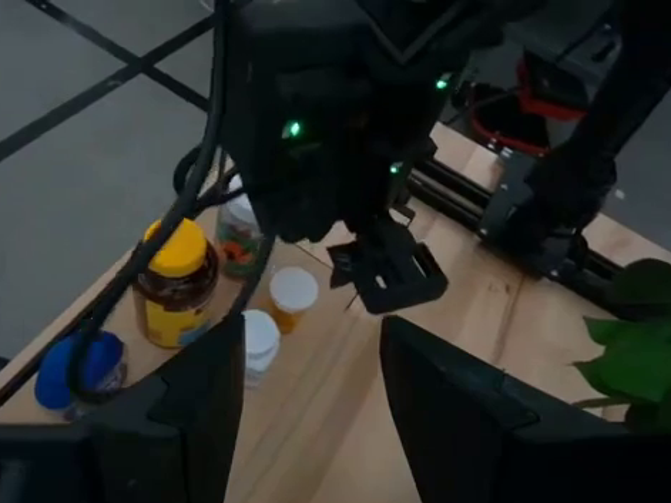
robot gripper, avoid the blue cap seen at (106, 349): which vertical image direction?
up
i want the blue cap seen at (106, 349) where the yellow cap seen at (178, 258) is. how far left/right, up/down and forward/back in camera terms? Report lengths in cm.
5.5 cm to the right; 6.8 cm up; 0.0 cm back
